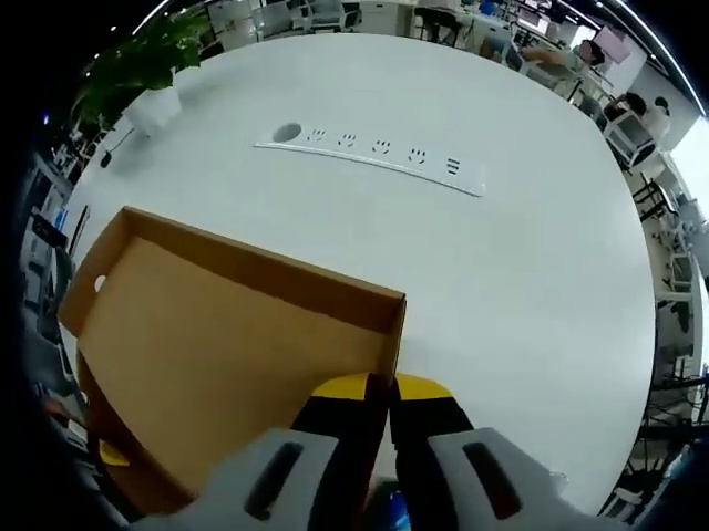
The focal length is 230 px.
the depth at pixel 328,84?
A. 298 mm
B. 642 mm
A
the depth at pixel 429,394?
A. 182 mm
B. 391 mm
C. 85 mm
C
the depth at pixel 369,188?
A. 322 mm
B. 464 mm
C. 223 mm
C
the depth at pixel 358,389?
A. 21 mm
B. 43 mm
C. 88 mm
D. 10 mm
C
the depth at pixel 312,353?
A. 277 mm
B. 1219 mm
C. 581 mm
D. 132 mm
D
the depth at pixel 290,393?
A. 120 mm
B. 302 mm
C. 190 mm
A
